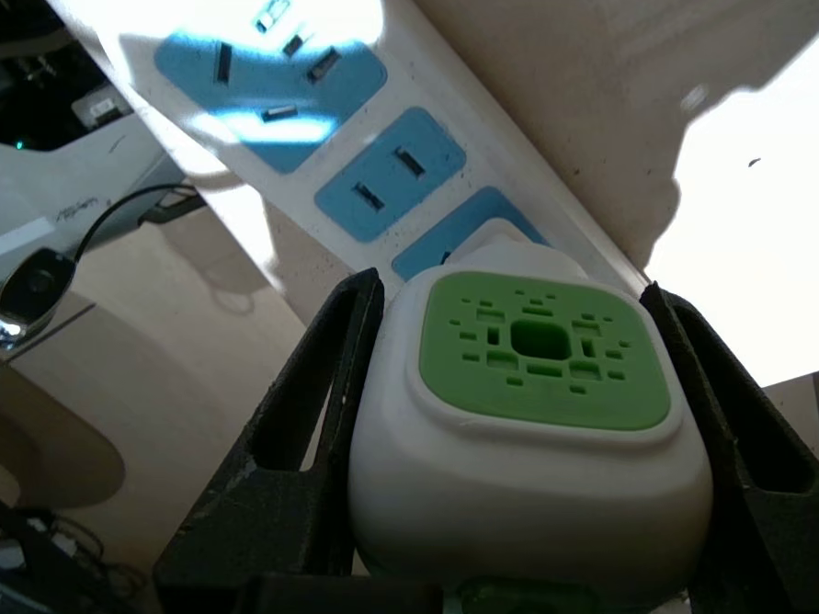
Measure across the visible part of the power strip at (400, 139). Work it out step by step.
Actual size ≈ 7.1 cm
Opposite edges: (318, 239), (463, 63)
Size in the image = √((463 - 318)² + (239 - 63)²) = 228 px
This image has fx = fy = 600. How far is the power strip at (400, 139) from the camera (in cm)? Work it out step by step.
Depth = focal length × actual size / size in the image = 600 × 7.1 / 228 = 18.7 cm
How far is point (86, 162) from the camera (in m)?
0.664
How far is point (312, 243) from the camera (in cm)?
21.3
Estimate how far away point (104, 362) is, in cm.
106.2
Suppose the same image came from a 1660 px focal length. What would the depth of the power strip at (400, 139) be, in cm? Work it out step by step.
Depth = focal length × actual size / size in the image = 1660 × 7.1 / 228 = 51.7 cm
